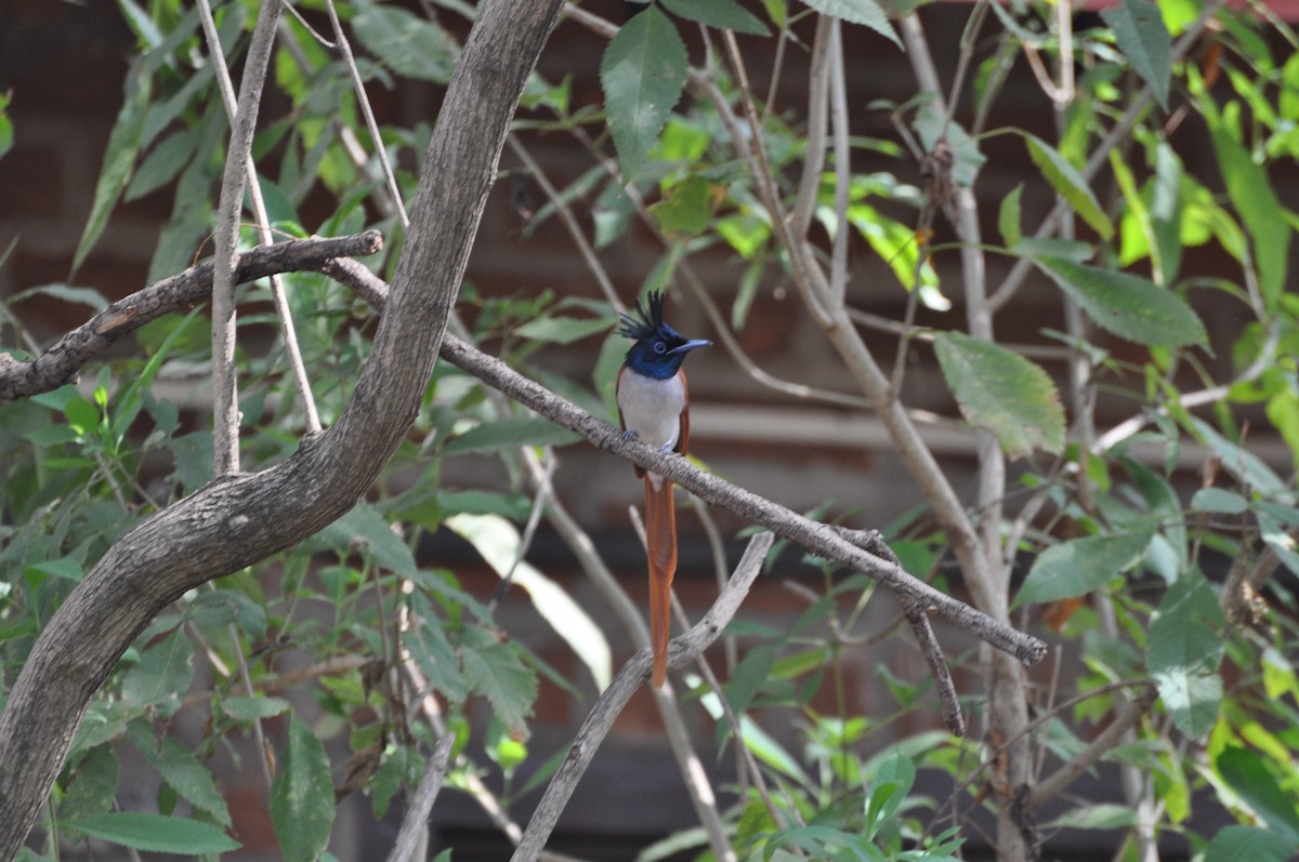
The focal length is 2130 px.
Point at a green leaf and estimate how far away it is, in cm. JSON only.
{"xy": [117, 160], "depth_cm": 109.7}
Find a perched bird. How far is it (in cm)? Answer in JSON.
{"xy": [664, 433], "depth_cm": 123.0}
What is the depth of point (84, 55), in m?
1.565
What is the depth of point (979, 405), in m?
1.054
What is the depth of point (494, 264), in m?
1.579
